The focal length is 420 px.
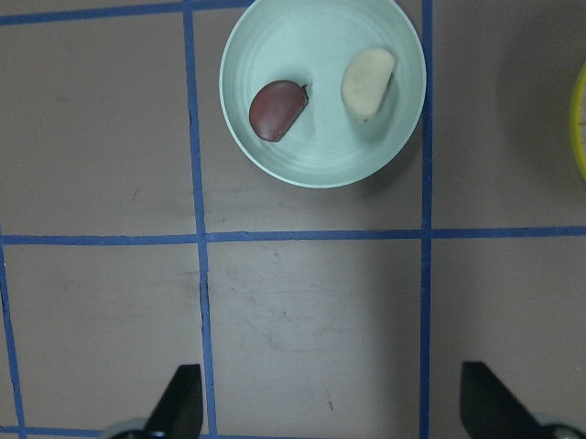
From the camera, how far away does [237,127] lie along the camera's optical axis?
42.7cm

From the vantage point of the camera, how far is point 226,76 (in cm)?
41.8

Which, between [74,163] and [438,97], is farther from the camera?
[74,163]

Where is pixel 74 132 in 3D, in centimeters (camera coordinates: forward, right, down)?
(46.1, -24.3, -9.5)

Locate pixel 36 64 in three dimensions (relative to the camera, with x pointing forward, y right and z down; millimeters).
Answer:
(455, -281, -167)

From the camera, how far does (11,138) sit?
0.47 meters

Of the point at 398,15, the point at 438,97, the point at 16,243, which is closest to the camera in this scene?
the point at 398,15

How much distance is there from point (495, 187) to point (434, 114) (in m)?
0.10

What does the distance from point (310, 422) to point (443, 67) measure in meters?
0.41

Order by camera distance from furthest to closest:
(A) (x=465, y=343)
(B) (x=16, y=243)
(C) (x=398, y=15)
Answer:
(B) (x=16, y=243) > (A) (x=465, y=343) > (C) (x=398, y=15)

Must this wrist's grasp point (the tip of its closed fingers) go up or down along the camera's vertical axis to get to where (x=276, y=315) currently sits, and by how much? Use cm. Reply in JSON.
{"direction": "down", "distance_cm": 4.9}

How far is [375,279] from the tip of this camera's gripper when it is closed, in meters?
0.30

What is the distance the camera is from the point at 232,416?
0.49 metres

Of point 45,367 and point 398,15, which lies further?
point 45,367

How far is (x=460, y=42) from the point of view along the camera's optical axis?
0.41 metres

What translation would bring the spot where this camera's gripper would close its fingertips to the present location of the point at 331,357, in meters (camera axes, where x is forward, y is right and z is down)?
(0.309, 0.027, 0.095)

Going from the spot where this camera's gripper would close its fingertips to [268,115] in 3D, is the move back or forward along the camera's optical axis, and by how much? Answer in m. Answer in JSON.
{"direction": "forward", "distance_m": 0.239}

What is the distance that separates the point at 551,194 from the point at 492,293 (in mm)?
117

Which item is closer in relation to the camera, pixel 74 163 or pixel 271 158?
pixel 271 158

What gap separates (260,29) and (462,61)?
202mm

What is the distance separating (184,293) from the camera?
475 millimetres

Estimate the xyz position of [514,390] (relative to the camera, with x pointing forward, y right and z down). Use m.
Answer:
(0.456, 0.234, 0.186)

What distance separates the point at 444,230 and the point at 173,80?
324 millimetres

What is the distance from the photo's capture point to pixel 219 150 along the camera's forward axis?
45.0 centimetres

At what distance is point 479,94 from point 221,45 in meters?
0.27

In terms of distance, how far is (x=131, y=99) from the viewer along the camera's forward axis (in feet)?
1.48

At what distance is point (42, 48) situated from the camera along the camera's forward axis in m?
0.45
